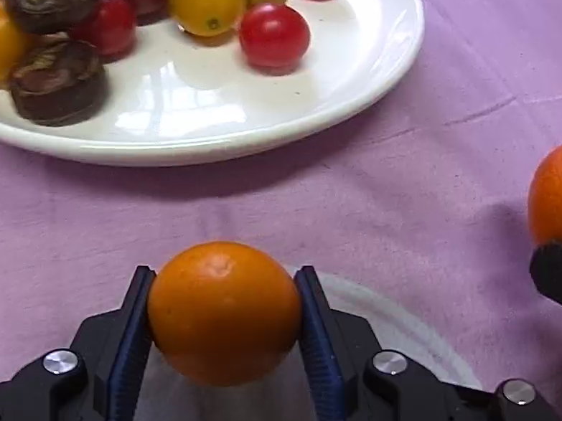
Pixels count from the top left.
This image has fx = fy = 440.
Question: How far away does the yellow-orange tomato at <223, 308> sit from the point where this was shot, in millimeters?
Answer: 93

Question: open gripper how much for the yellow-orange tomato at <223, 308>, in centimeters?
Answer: 3.6

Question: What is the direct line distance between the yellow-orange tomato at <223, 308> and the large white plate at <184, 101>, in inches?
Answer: 4.4

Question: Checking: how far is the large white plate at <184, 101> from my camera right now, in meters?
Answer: 0.185

